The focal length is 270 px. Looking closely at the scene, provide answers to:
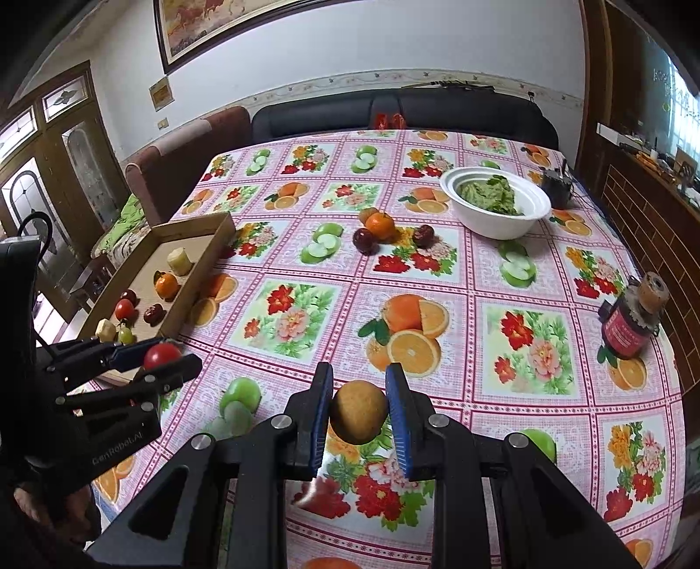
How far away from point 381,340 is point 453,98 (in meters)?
1.482

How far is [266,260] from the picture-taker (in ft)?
1.106

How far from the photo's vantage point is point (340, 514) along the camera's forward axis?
14.0 cm

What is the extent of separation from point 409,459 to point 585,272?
1.130 ft

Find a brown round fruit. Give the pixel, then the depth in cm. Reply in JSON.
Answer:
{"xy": [359, 412], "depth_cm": 9.6}

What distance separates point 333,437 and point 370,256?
207 mm

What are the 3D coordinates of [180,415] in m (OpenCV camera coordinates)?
(-0.168, 0.109, 0.199)

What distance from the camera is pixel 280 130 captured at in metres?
1.372

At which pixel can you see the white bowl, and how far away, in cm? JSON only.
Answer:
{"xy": [495, 228], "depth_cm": 27.5}

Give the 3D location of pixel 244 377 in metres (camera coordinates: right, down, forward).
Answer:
(-0.104, 0.070, 0.226)

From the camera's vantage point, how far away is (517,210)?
300 millimetres

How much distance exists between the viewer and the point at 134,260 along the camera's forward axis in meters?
0.358

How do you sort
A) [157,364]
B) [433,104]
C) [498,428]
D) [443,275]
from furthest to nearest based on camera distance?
[433,104] > [443,275] > [498,428] > [157,364]

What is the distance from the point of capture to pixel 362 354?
23.0 centimetres

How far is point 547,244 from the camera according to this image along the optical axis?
289 millimetres

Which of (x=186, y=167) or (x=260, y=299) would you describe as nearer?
(x=260, y=299)

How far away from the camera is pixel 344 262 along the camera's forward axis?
12.35 inches

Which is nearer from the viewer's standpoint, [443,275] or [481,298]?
[481,298]

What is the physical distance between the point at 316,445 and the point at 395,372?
0.160 ft
